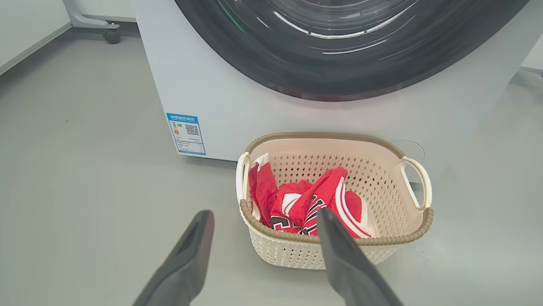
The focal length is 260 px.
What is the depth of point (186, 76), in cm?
49.1
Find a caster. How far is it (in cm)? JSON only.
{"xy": [111, 36], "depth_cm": 92.8}
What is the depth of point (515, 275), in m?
0.459
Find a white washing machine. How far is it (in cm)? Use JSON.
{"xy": [381, 58], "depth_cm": 37.5}
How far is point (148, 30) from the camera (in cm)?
44.2
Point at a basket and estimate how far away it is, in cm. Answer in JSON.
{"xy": [307, 153], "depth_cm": 51.1}
